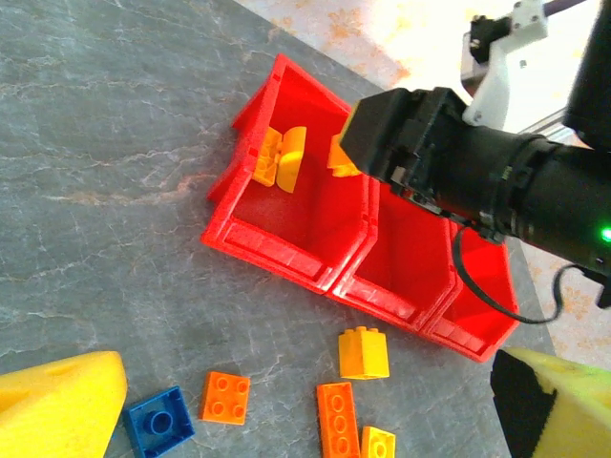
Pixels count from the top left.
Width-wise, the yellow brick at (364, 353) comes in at 4 cm.
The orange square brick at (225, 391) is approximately 3 cm in width.
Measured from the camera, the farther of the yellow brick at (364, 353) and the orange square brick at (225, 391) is the yellow brick.
